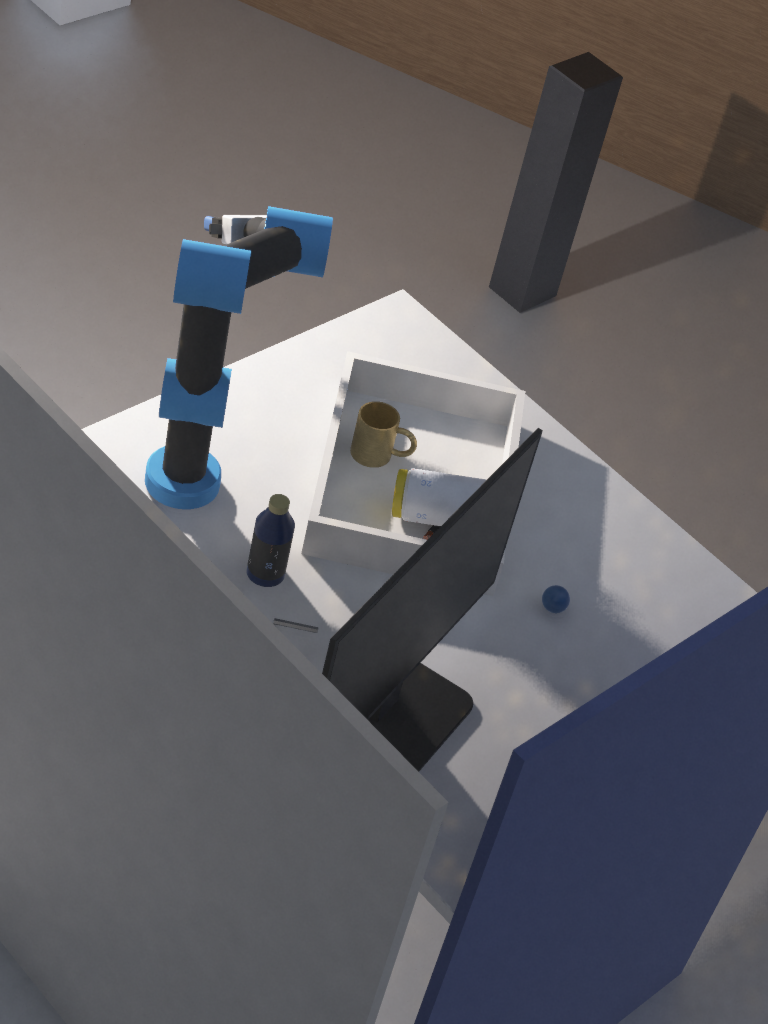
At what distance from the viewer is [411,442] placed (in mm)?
3137

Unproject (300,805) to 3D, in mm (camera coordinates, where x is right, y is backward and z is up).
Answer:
(-104, -2466, -366)

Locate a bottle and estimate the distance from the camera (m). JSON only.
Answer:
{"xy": [271, 543], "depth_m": 2.881}

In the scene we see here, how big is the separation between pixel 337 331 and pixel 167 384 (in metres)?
0.569

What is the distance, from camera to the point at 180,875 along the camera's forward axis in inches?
110.79

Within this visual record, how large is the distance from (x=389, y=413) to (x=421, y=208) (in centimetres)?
216.1

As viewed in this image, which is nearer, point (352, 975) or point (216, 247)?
point (352, 975)

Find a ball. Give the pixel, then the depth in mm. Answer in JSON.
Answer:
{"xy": [555, 599], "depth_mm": 2984}

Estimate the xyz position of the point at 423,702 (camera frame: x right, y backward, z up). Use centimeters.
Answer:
(5.7, -283.2, -27.3)

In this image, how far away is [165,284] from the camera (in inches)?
189.70

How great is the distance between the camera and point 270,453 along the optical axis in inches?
123.97

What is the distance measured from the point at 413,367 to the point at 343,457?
0.660ft

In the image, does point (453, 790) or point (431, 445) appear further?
point (431, 445)

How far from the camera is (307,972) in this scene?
2632 millimetres

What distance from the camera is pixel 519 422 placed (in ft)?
10.471

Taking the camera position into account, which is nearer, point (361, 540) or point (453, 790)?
point (453, 790)

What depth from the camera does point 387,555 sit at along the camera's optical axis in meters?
2.985

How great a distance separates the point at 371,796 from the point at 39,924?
1189mm

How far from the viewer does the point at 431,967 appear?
11.831 ft
